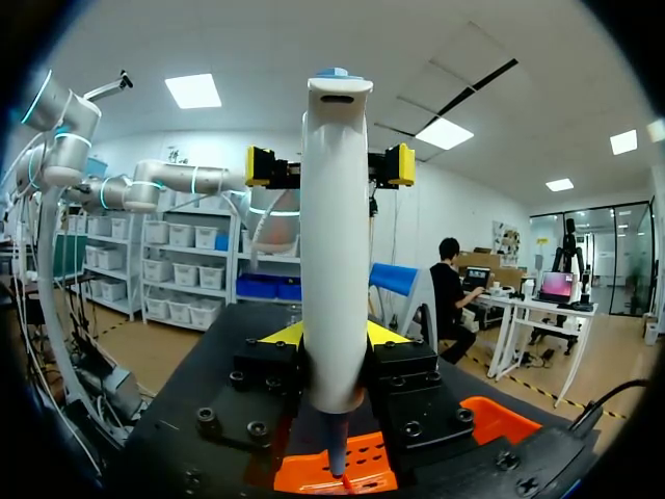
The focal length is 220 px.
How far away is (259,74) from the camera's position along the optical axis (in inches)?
60.28

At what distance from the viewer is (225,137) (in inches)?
98.41

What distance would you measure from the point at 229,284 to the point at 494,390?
2231 millimetres

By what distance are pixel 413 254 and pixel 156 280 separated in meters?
3.404

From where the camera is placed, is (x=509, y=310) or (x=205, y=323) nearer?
(x=509, y=310)

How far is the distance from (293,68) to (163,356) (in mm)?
2814

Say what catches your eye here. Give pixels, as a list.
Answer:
- pipette [335,230]
- orange bin [499,417]

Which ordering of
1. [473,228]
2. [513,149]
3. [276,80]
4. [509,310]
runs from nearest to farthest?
[509,310] < [276,80] < [513,149] < [473,228]

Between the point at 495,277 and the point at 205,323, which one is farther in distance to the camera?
the point at 495,277

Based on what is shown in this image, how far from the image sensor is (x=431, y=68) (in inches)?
50.83

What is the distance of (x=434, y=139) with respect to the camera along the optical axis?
248.4 centimetres

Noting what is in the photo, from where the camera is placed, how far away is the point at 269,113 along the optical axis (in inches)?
88.26

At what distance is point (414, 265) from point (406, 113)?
6.946 feet

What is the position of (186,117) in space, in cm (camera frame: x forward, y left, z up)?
(204.5, 199.9, 167.2)

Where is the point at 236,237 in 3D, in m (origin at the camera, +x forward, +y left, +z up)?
(2.049, 1.012, 0.064)

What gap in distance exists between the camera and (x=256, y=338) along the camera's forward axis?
2.051 feet

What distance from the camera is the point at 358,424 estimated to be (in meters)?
0.277

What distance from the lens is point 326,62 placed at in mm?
1421
